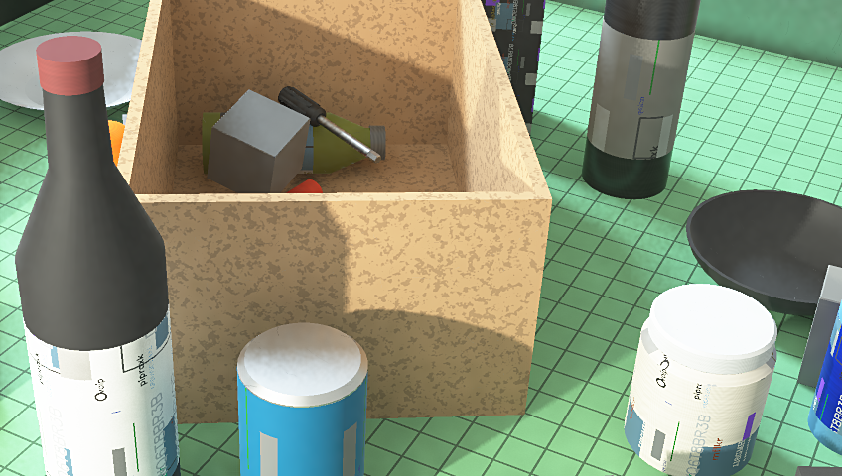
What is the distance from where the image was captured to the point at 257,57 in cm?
109.2

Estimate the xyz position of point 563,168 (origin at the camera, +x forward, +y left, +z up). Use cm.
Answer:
(113.8, -12.8, 6.3)

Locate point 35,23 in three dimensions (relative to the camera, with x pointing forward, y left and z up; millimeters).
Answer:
(1340, 408, 228)

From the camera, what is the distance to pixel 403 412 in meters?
0.84

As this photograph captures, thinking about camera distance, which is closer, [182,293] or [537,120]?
[182,293]

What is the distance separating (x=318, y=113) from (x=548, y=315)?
0.870 ft

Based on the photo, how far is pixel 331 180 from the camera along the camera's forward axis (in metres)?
1.09

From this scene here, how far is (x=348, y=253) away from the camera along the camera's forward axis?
766 millimetres

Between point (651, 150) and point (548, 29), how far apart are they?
365mm

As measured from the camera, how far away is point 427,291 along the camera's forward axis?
787 mm

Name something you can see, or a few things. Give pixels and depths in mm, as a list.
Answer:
- bowl [769, 246]: 1037 mm
- jar [700, 381]: 759 mm

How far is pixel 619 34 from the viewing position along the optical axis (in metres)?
1.03

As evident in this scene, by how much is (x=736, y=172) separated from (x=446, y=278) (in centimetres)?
46.2

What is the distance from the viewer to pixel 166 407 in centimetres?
70.1

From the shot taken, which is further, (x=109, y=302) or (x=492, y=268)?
(x=492, y=268)

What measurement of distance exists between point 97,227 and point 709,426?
387 millimetres

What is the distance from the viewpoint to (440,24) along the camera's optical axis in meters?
1.09
